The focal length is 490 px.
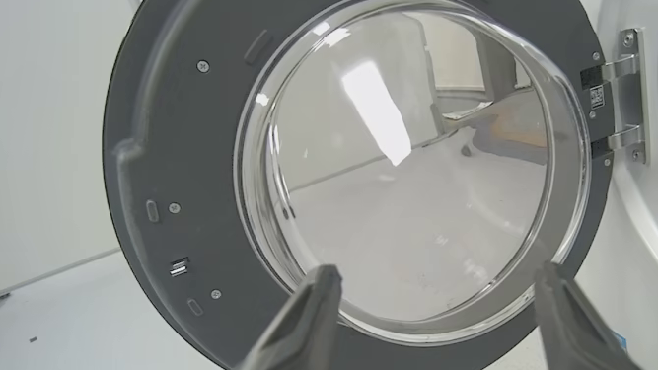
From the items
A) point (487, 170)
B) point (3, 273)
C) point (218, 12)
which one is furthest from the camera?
point (3, 273)

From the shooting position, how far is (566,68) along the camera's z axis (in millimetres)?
441

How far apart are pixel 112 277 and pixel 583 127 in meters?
1.984

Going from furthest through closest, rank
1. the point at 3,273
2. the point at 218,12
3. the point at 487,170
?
the point at 3,273, the point at 487,170, the point at 218,12

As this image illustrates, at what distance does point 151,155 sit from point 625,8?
17.70 inches

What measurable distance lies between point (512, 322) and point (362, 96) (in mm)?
282

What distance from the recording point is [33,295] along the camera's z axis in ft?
6.879

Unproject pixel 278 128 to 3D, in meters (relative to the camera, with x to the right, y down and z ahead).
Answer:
(-0.039, -0.044, 0.407)

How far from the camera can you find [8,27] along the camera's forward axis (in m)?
1.755

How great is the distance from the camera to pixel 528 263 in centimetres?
45.8

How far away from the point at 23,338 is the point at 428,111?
5.753 ft

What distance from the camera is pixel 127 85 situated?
390mm

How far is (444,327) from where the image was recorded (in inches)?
18.38

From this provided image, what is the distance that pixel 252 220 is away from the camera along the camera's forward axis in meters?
0.402

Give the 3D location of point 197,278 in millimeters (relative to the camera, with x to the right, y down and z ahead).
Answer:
(-98, 72, 398)

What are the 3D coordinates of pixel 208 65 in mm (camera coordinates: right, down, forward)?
(-85, -86, 382)

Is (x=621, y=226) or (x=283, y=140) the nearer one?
(x=283, y=140)

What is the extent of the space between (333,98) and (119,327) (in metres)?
1.423

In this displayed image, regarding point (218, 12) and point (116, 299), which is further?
point (116, 299)

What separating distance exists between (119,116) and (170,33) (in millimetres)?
71

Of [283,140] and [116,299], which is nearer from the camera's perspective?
[283,140]

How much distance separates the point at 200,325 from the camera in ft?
1.328

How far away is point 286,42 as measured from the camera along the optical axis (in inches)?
15.43
